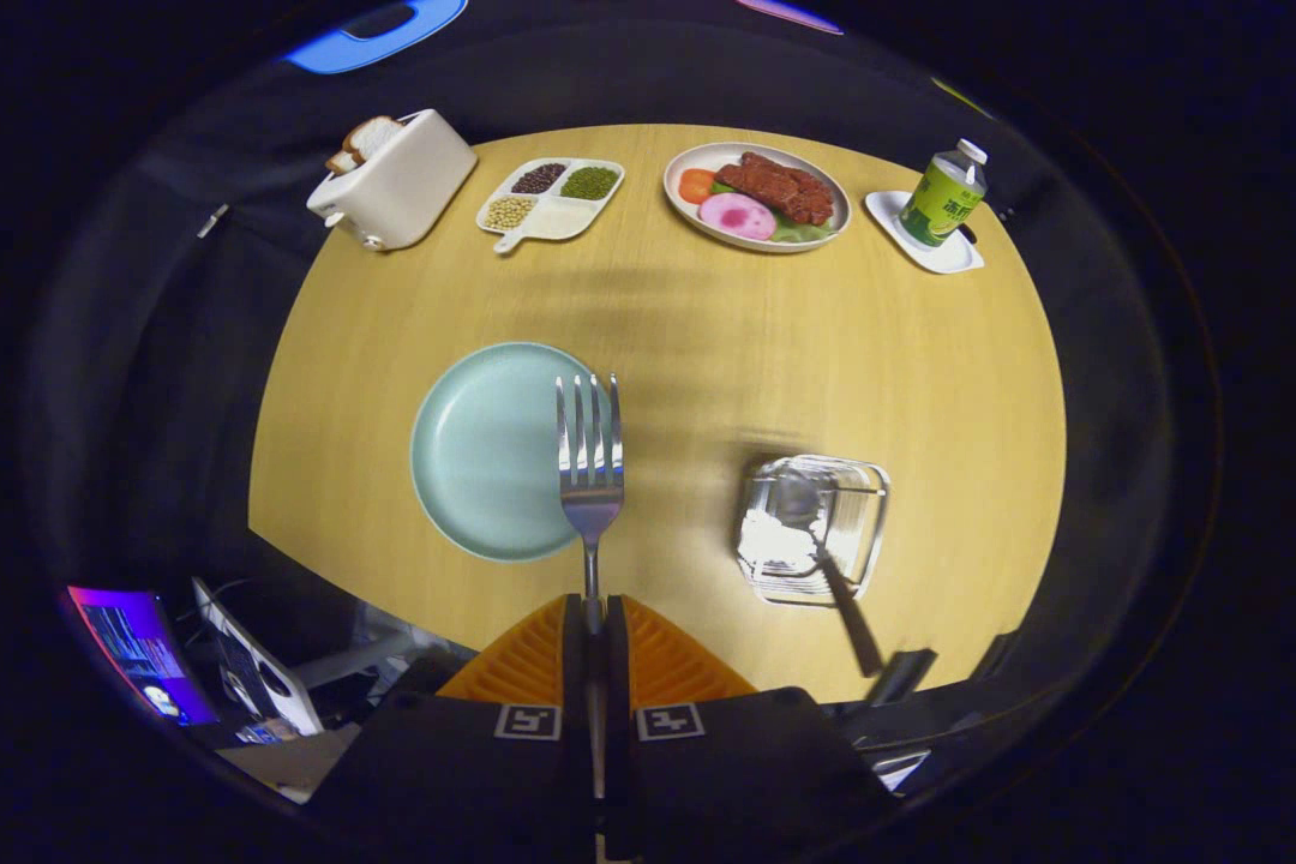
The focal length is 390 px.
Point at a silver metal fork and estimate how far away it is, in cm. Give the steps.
Position in the image: (592, 475)
Opposite edges: (561, 504), (622, 502)
Apparent size = sqrt((622 - 561)**2 + (504 - 502)**2) = 61 px
Physical size ~ 2.4 cm
Depth = focal length * physical size / apparent size = 390 * 2.4 / 61 = 15.3 cm
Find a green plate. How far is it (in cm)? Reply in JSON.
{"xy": [485, 427], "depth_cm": 35.6}
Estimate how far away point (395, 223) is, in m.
0.36
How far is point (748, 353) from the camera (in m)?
0.32
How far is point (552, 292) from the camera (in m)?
0.36
